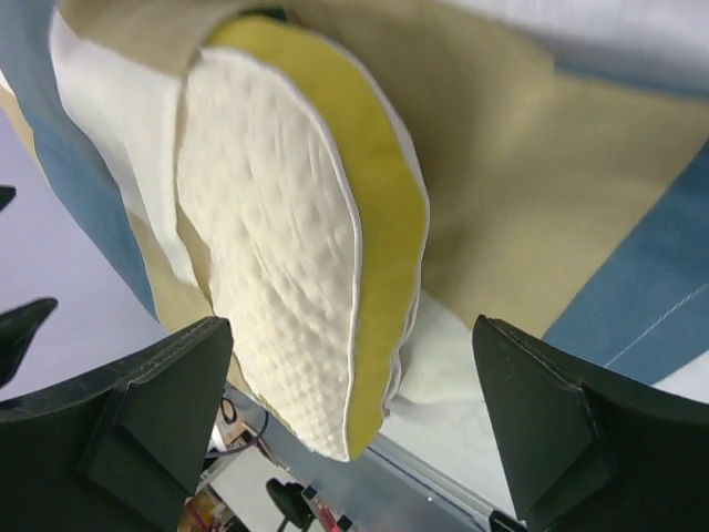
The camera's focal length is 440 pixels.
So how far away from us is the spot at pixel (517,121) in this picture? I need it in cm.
It's roughly 17.4 cm from the lens.
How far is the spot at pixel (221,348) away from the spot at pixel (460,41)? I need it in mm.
I get 146 mm.
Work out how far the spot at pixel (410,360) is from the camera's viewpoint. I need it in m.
0.347 m, roughly.
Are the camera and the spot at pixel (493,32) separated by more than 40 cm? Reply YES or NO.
NO
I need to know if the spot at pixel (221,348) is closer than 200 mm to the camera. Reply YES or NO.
YES
